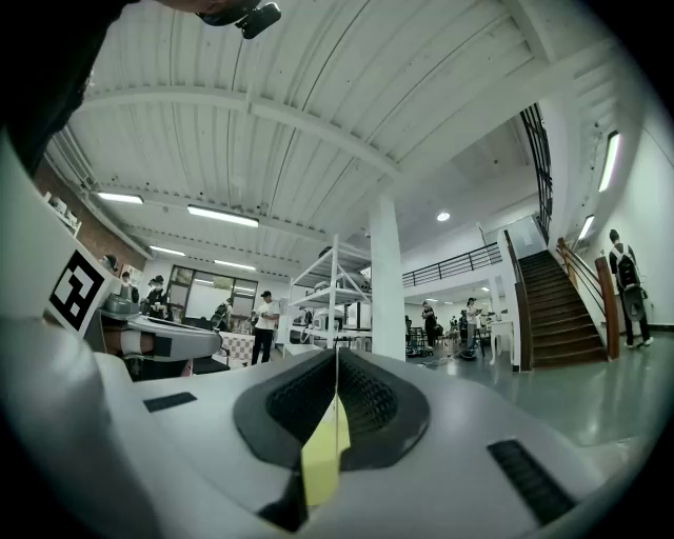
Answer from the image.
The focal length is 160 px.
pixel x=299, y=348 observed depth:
2.5 m
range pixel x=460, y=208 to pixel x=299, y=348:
7.2 m
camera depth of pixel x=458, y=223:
5.9 m
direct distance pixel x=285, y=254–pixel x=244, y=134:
3.2 m
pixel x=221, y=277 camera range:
4.5 m
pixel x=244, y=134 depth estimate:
1.3 m
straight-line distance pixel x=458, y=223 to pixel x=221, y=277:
9.5 m
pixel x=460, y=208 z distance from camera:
5.1 m
